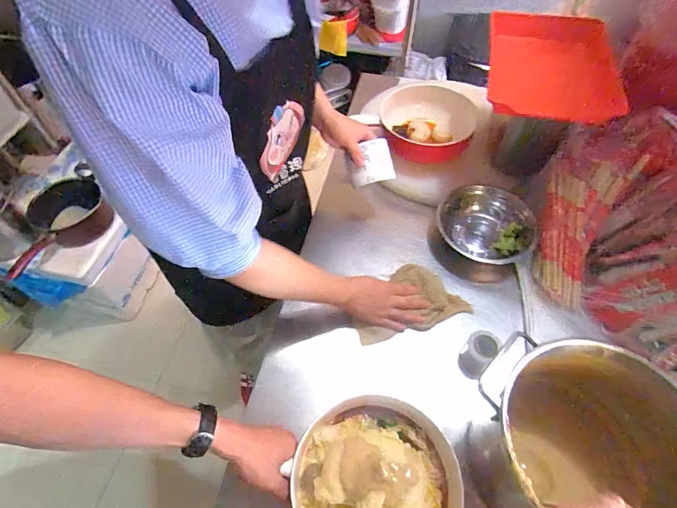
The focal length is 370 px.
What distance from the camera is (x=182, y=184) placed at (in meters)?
0.37

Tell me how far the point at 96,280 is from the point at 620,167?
5.228 feet

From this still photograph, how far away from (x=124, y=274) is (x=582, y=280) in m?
1.52

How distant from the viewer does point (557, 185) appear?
694mm

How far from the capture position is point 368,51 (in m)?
1.74

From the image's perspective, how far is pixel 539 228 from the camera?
0.71m

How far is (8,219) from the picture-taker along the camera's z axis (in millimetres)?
1258

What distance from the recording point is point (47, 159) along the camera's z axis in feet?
5.37

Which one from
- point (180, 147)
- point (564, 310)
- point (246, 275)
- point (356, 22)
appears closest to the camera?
point (180, 147)

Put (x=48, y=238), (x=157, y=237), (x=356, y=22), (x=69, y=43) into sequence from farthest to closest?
(x=356, y=22)
(x=48, y=238)
(x=157, y=237)
(x=69, y=43)

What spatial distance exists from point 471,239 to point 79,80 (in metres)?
0.68

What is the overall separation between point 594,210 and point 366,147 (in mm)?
425

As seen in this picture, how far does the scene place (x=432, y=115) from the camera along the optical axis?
92.4cm

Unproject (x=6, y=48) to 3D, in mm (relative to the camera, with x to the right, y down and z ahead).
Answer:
(-1645, -1021, 1855)

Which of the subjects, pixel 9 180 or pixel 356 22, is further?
pixel 356 22

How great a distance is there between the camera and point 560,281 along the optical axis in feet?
2.13

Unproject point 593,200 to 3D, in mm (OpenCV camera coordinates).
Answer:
(453, -95, 664)

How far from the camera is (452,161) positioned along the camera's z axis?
2.587 feet

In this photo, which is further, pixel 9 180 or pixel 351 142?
pixel 9 180

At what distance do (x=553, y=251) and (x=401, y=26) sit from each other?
1420 millimetres

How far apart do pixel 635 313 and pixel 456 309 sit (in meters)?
0.26

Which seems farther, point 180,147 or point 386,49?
point 386,49

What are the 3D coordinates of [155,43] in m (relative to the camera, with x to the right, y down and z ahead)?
(-0.155, -0.178, 0.315)
